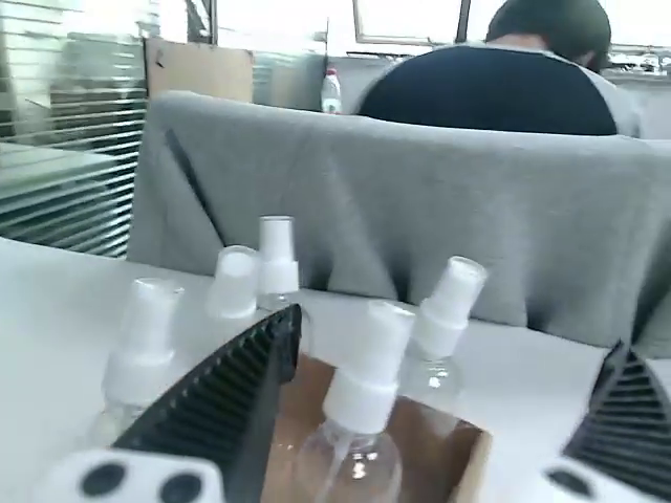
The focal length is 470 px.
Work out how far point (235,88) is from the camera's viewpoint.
Approximately 1.227 m
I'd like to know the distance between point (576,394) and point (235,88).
Approximately 1.106 m
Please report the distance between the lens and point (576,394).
Approximately 0.388 m
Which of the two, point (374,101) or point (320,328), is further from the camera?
Point (374,101)
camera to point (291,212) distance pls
Approximately 0.488 m
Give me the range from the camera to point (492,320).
Approximately 0.474 m
